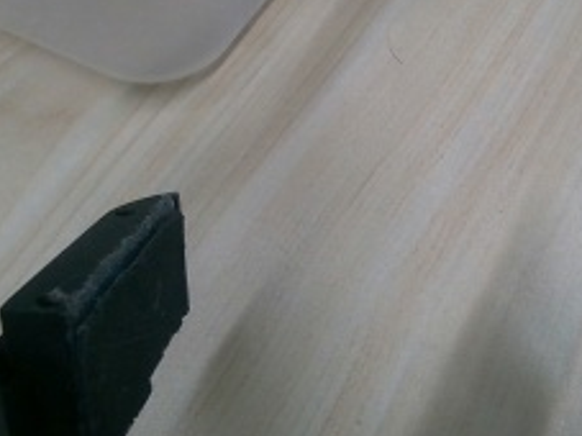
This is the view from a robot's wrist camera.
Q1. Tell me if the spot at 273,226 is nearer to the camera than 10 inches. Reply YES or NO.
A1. YES

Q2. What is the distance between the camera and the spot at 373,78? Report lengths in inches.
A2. 5.9

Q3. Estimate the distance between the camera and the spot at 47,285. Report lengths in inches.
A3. 2.7

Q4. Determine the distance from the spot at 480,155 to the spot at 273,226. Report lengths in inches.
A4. 2.2

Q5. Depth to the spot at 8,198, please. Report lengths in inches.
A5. 5.5

